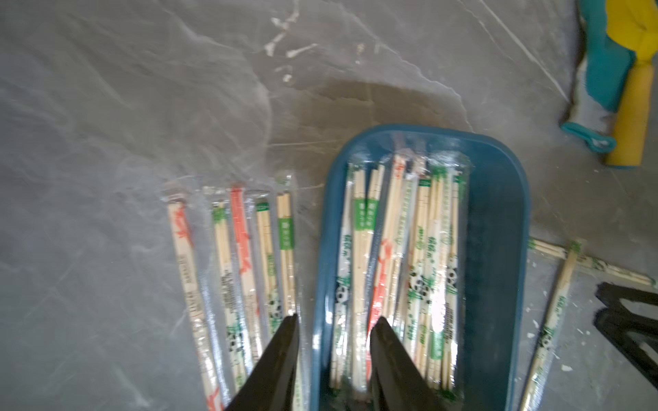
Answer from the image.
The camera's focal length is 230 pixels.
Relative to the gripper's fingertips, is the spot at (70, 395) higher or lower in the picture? Lower
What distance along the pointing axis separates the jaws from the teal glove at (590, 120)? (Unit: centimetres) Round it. 20 centimetres
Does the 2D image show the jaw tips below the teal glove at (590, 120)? Yes
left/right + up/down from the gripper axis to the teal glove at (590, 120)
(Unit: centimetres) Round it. Right by 29 centimetres / up by 5 centimetres
